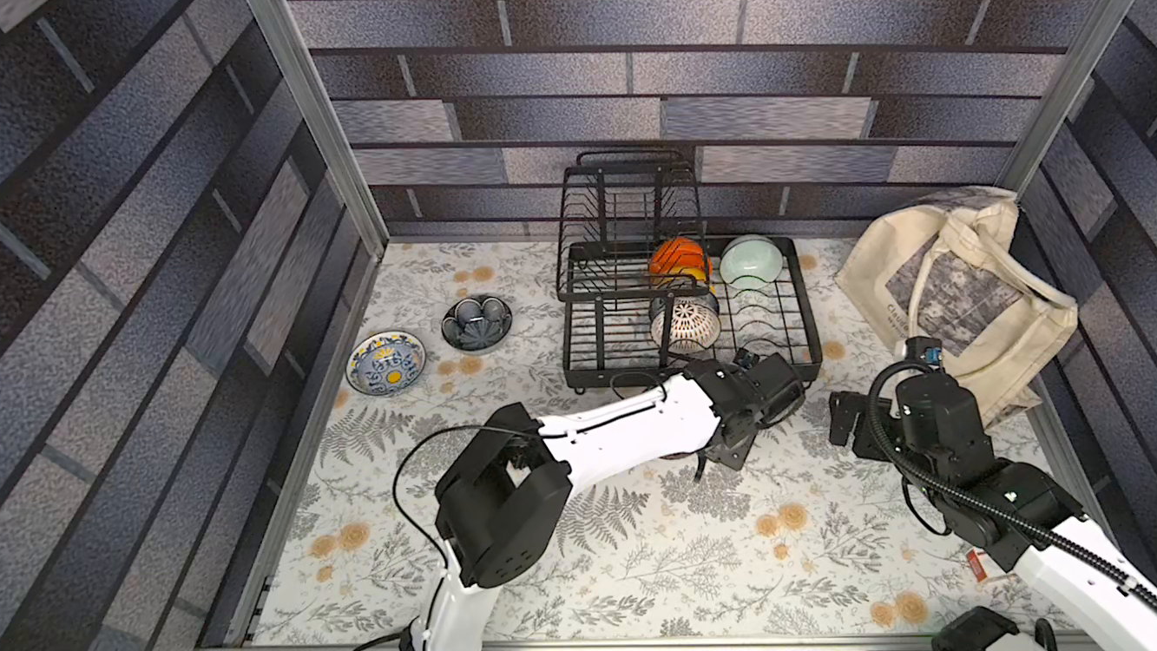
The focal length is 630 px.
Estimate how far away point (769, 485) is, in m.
0.924
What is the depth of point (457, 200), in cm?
120.9
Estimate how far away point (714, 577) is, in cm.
83.9
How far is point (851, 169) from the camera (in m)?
1.163
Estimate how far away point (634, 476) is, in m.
0.931
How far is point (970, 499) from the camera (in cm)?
52.7
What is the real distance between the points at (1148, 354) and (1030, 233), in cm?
33.1
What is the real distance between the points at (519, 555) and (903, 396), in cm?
37.6
